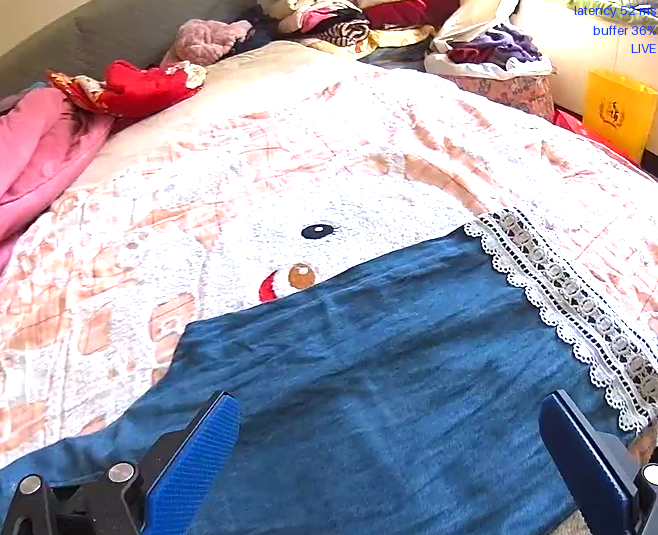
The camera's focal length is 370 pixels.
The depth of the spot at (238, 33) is 1.423 metres.
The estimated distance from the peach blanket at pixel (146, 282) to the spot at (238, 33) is 1.545 metres.
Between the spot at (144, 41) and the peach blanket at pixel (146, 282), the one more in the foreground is the peach blanket at pixel (146, 282).
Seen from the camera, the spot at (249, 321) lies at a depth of 0.264 metres.
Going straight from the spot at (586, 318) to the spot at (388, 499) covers 0.179 metres.
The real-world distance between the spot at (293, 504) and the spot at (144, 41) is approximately 2.068 metres.
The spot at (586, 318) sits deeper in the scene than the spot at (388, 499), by 0.042 metres.
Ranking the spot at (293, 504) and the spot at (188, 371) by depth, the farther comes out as the spot at (188, 371).
